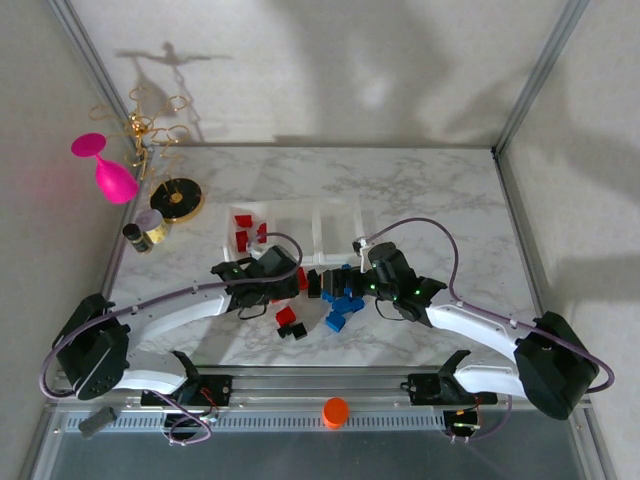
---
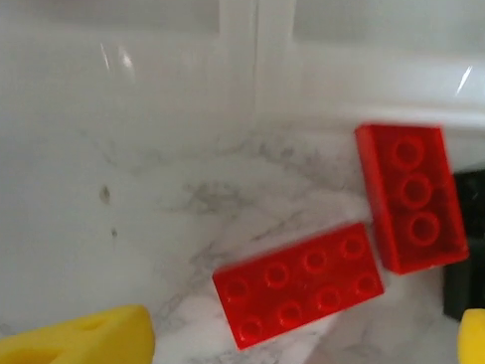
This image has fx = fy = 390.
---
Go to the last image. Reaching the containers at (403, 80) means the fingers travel 3.3 cm right, 4.4 cm up and 7.3 cm forward.
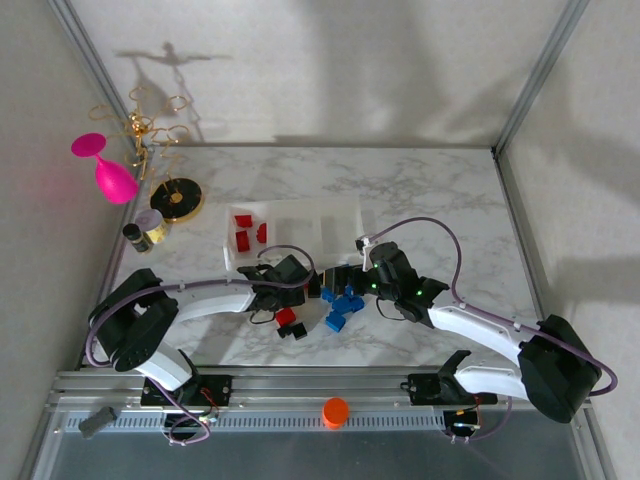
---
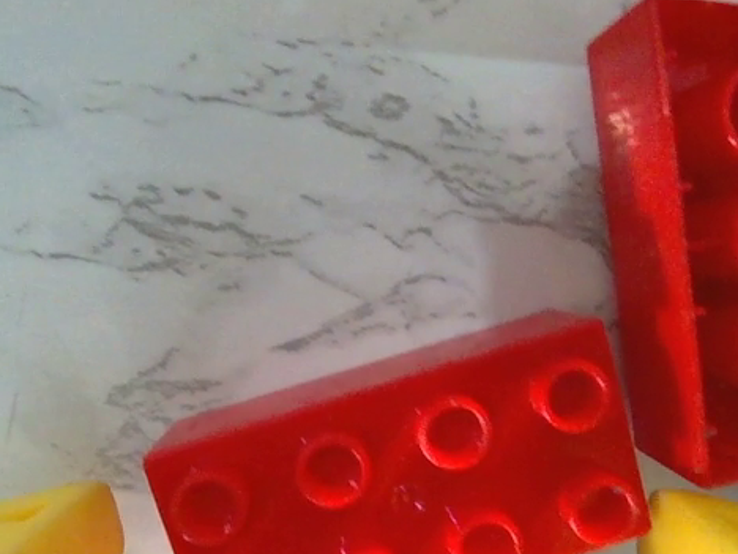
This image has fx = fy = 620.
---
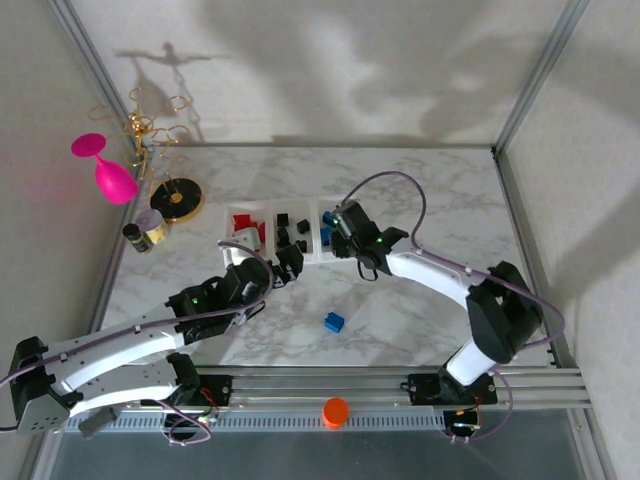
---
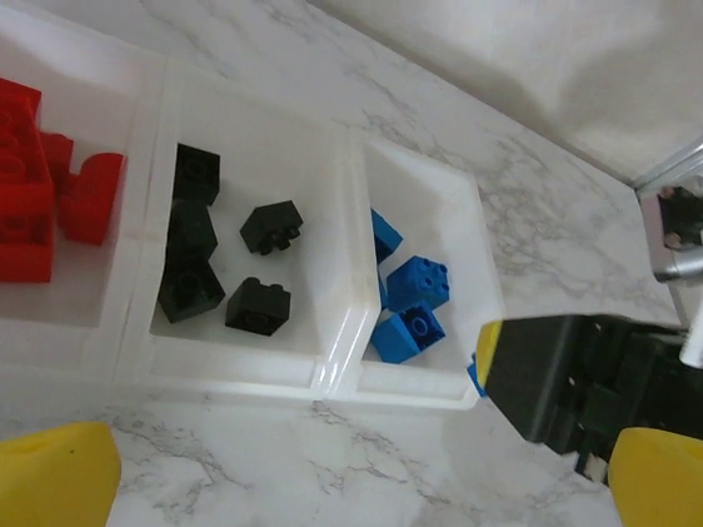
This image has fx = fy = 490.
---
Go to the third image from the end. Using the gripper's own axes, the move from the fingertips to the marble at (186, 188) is 3.0 cm left, 4.4 cm up and 2.4 cm forward.
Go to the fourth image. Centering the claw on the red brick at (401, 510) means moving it 0.3 cm right and 1.3 cm up.
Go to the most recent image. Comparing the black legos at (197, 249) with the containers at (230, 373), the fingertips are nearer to the containers.
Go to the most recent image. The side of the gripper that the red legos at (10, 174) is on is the left.
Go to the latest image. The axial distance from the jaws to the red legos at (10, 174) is 15.0 cm.
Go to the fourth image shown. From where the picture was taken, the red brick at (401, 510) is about 8.0 cm away.
